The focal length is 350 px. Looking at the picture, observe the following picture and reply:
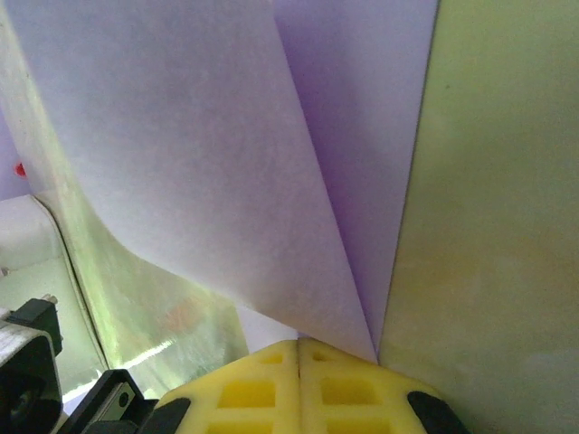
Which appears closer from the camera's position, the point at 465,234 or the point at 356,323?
the point at 465,234

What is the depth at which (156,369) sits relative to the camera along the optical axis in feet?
0.812

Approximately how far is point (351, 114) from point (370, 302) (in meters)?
0.037

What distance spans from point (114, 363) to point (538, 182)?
0.475 m

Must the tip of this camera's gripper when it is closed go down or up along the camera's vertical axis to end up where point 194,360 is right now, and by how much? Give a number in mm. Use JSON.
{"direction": "down", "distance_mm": 34}

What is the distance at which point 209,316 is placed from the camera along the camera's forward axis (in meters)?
0.140

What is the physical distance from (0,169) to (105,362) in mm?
363

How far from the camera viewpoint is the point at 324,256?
7.5 centimetres

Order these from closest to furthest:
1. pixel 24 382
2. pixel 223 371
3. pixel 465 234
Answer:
pixel 465 234 → pixel 223 371 → pixel 24 382

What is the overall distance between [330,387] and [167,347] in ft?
0.525

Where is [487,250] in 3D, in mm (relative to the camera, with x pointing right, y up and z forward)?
(29, -5, 51)

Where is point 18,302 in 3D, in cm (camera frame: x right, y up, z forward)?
(-30.6, -9.5, 38.9)

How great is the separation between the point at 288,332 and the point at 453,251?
0.172ft

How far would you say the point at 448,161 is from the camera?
52mm

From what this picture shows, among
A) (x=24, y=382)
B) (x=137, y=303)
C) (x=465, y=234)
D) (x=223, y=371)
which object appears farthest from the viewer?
(x=137, y=303)

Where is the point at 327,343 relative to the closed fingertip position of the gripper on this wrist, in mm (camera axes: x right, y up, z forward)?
(6, 7, -10)

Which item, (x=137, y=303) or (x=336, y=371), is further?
(x=137, y=303)

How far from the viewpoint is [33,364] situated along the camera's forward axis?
0.102 metres

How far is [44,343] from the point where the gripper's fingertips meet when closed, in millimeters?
77

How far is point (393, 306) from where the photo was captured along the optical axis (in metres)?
0.068

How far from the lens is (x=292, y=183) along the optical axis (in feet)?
0.240

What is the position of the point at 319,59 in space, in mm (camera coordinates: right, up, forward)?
(5, 29, 63)

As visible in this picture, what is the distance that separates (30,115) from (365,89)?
14.74 inches

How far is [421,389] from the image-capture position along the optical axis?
0.212 feet

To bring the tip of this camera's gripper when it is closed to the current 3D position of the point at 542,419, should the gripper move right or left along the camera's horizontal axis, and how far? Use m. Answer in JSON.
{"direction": "right", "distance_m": 0.036}

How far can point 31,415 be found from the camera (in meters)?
0.107

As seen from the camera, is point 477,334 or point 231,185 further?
point 231,185
